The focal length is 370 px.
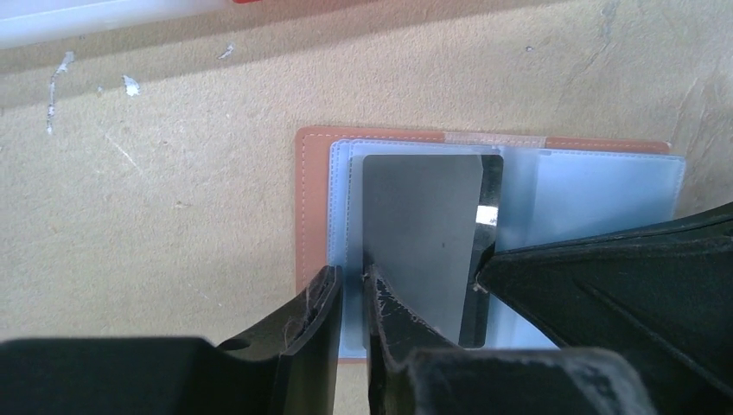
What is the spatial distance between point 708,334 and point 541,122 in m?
0.092

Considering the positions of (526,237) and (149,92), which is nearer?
(149,92)

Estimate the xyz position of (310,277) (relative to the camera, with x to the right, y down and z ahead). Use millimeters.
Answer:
(-26, 28, 159)

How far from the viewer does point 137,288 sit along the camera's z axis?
0.151 metres

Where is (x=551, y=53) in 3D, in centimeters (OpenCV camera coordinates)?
(7.3, -6.4, 15.0)

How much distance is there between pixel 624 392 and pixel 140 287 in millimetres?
168

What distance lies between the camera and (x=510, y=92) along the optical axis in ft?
0.496

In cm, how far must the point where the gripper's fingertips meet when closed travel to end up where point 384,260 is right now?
1.4

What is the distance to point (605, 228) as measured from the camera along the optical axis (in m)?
0.158

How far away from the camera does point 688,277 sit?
11.1cm

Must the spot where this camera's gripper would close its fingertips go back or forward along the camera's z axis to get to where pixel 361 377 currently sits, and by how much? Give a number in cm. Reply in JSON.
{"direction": "forward", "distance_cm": 2.5}

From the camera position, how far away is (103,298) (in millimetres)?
150

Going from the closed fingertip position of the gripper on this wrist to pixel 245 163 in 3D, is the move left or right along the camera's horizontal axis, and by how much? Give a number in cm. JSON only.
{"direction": "left", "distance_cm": 4.2}

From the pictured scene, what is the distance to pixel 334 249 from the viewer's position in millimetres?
152

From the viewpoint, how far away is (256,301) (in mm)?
158

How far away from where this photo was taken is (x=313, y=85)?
0.464 feet

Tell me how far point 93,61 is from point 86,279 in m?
0.084

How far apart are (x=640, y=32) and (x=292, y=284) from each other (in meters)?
0.179

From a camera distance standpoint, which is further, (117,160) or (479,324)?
(479,324)

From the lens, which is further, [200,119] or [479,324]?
[479,324]

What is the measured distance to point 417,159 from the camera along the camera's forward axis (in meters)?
0.147

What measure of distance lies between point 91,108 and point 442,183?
0.134 m

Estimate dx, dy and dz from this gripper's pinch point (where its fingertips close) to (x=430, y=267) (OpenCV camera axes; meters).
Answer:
(0.032, -0.002, 0.006)

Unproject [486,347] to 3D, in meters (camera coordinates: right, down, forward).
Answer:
(0.051, 0.061, 0.166)

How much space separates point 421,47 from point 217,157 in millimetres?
90
